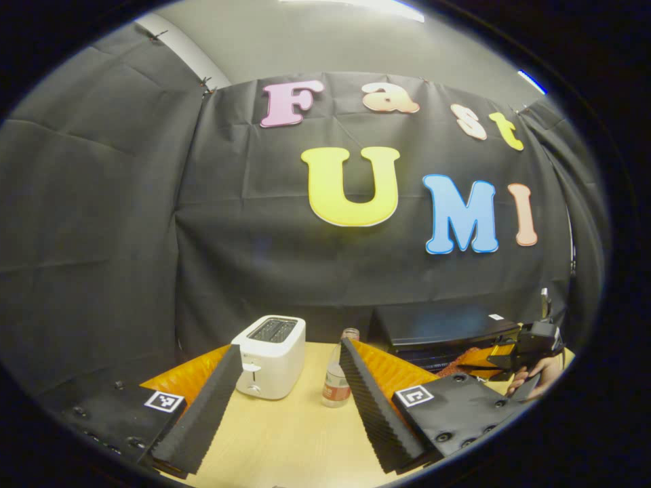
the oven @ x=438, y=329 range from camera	40.8 centimeters
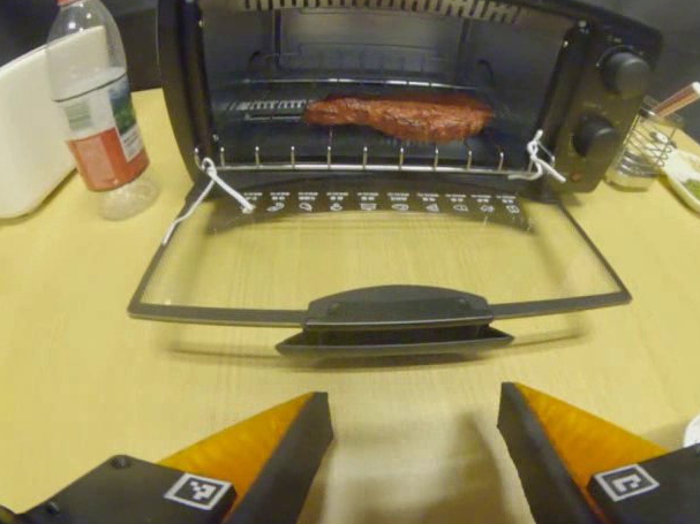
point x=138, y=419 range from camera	17.4 centimeters
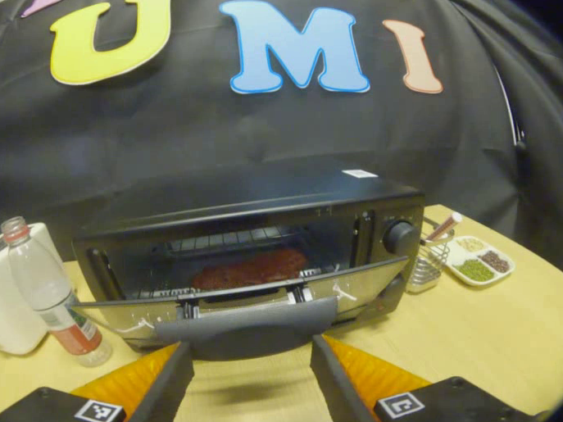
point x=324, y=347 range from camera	12.7 centimeters
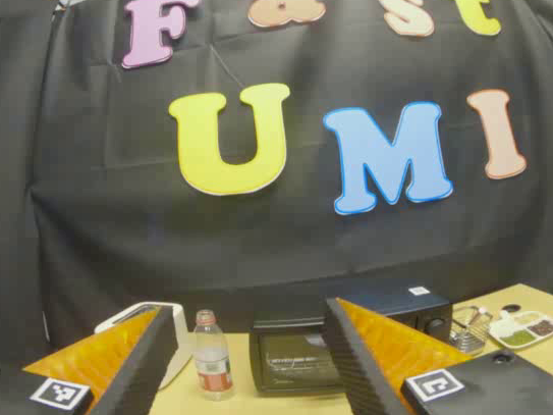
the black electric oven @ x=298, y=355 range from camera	55.0 centimeters
